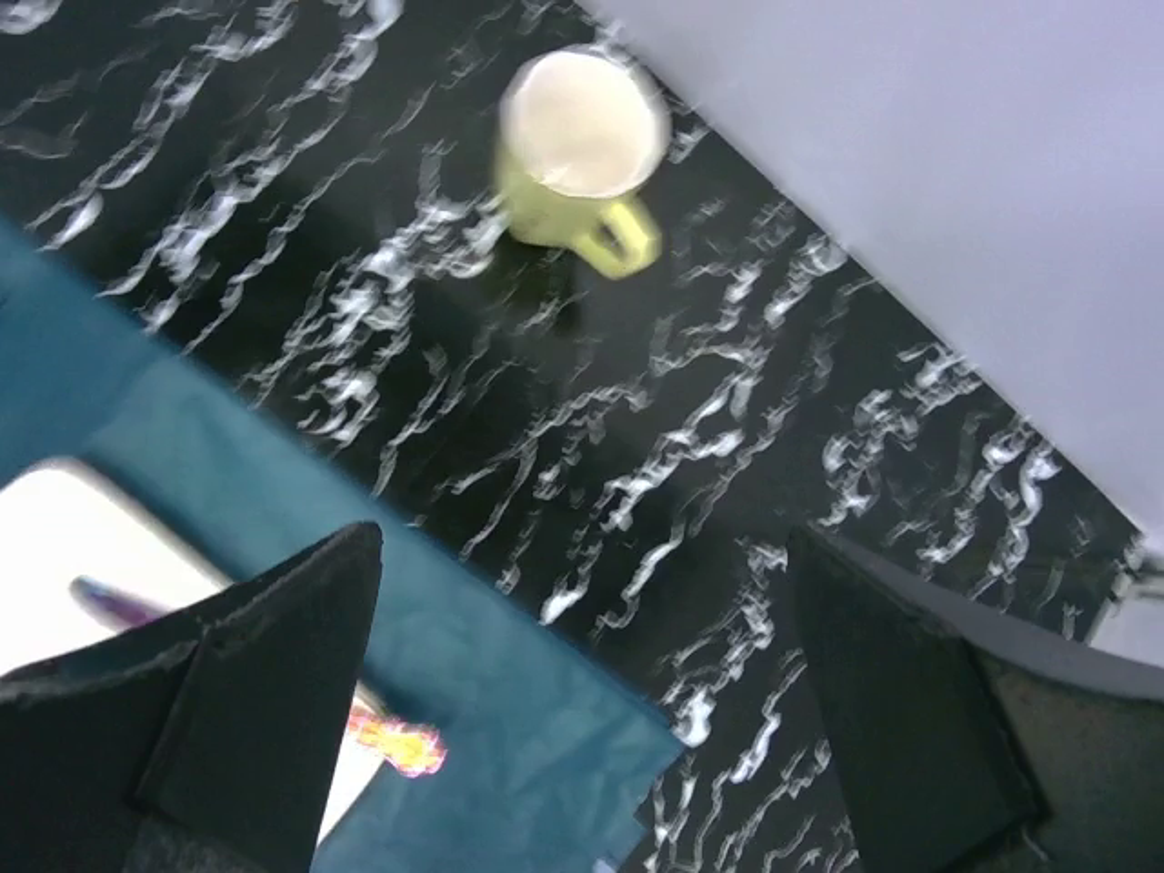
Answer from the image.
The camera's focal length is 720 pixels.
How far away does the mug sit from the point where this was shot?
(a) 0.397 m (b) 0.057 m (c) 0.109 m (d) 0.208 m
(a) 0.397 m
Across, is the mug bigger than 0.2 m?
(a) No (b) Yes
(a) No
